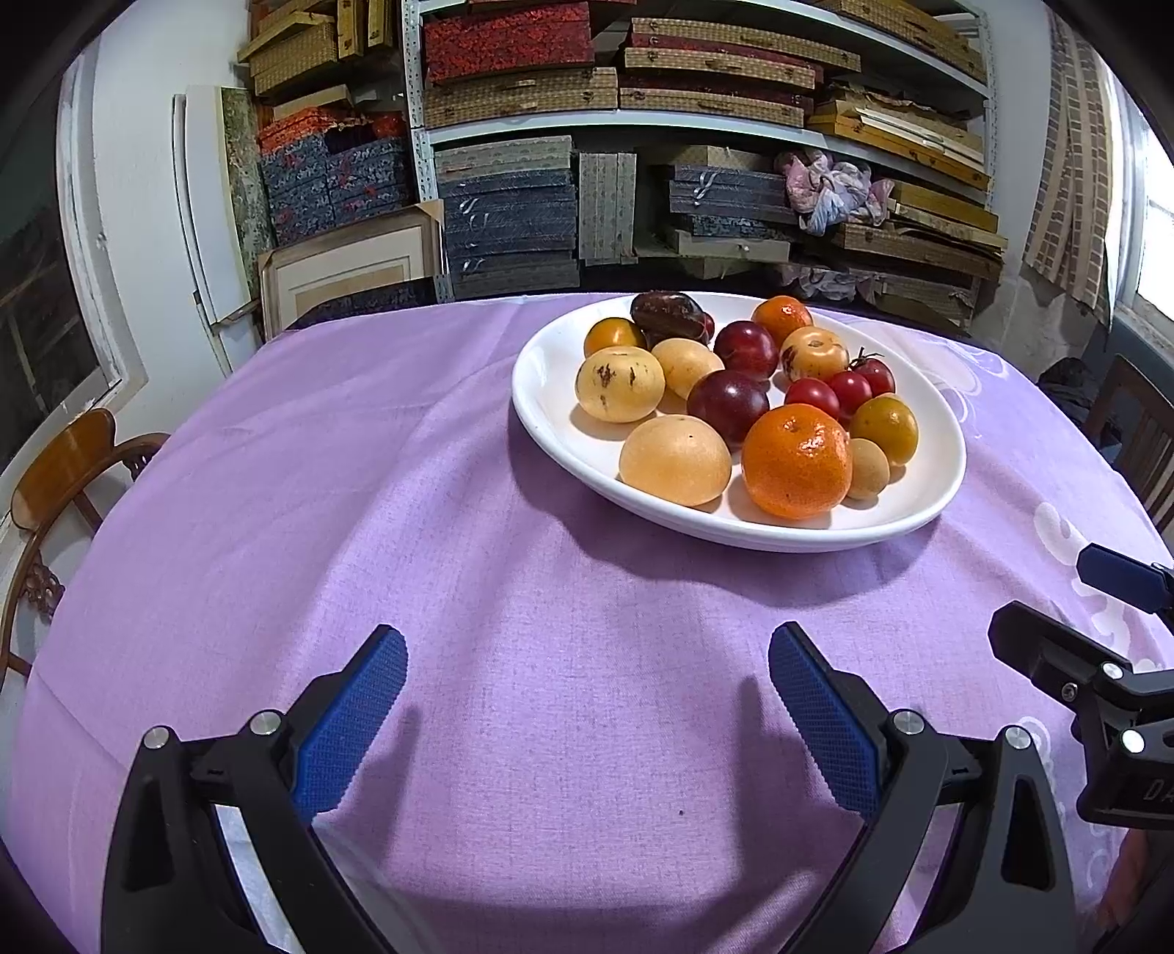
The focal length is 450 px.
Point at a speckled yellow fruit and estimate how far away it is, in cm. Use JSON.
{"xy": [620, 385], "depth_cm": 21.1}
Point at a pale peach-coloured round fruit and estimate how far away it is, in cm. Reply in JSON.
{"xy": [674, 459], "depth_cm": 17.3}
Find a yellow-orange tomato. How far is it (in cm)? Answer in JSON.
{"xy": [886, 430], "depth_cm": 18.6}
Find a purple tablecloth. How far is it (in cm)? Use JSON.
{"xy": [367, 514], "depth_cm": 17.8}
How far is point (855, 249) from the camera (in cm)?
100.5
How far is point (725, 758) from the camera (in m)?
0.122
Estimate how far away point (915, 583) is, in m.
0.164
